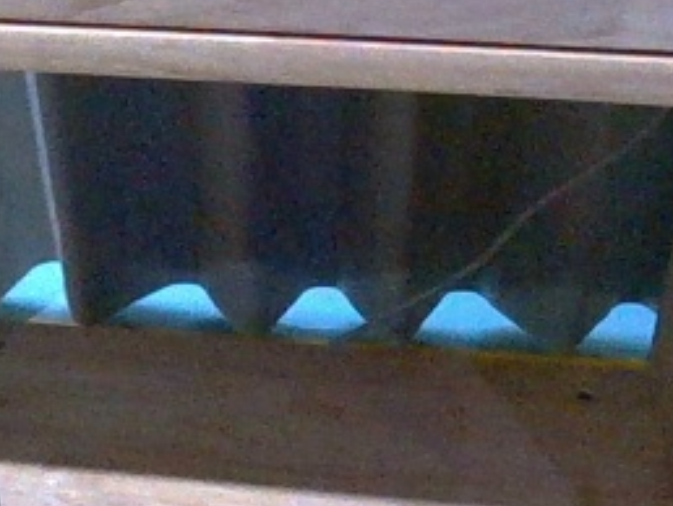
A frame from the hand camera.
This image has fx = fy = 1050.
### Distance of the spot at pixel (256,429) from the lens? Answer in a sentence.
It's about 73.1 centimetres away.

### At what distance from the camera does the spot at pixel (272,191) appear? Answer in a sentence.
It's about 81.7 centimetres away.

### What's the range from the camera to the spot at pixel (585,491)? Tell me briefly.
Roughly 66.8 centimetres from the viewpoint.

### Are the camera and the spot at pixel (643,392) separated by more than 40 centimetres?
Yep.

